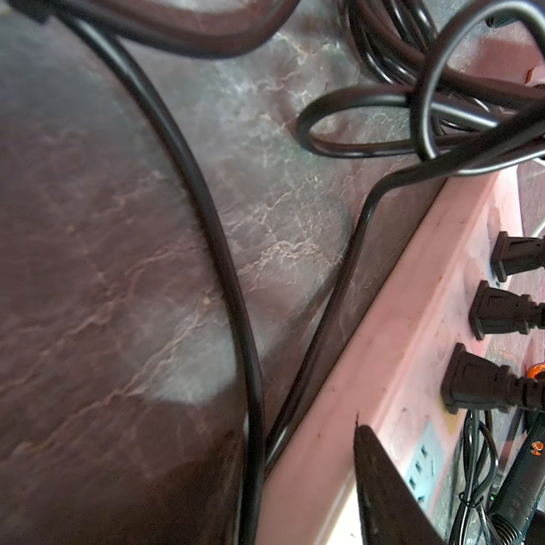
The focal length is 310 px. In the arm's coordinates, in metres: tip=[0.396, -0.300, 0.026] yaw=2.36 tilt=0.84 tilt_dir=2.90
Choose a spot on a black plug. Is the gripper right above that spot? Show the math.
Black plug: at (503, 311)
Where the gripper would land: (287, 435)
Offset right in the image ≈ 0.108 m
Offset up in the image ≈ 0.029 m
Image right, in the arm's axes = (cos(yaw), sin(yaw)) = (cos(2.36), sin(2.36)) = (-0.710, 0.704)
Image up, in the arm's axes = (-sin(yaw), cos(yaw)) = (-0.704, -0.710)
Move = offset right × image right + offset up × image up = 0.108 × (-0.710, 0.704) + 0.029 × (-0.704, -0.710) = (-0.097, 0.055) m
Goal = tip + move = (0.396, -0.300) + (-0.097, 0.055) = (0.299, -0.245) m
Distance to move = √((-0.097)² + 0.055²) = 0.112 m
Lined up (within 0.02 m)? 0.112 ≥ 0.02, so no
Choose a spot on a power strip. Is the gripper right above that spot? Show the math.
Power strip: at (379, 390)
Where the gripper would land: (287, 435)
Offset right in the image ≈ 0.026 m
Offset up in the image ≈ 0.012 m
Image right, in the arm's axes = (cos(yaw), sin(yaw)) = (cos(2.36), sin(2.36)) = (-0.710, 0.704)
Image up, in the arm's axes = (-sin(yaw), cos(yaw)) = (-0.704, -0.710)
Move = offset right × image right + offset up × image up = 0.026 × (-0.710, 0.704) + 0.012 × (-0.704, -0.710) = (-0.027, 0.010) m
Goal = tip + move = (0.396, -0.300) + (-0.027, 0.010) = (0.369, -0.290) m
Distance to move = √((-0.027)² + 0.010²) = 0.029 m
Lined up (within 0.02 m)? 0.029 ≥ 0.02, so no
